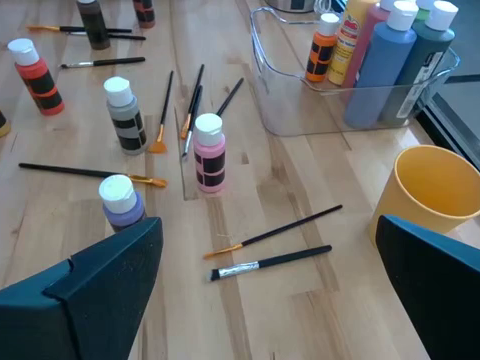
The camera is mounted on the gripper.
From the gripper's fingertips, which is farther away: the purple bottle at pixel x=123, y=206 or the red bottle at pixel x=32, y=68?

red bottle

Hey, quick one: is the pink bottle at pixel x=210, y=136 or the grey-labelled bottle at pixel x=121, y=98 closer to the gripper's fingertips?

pink bottle

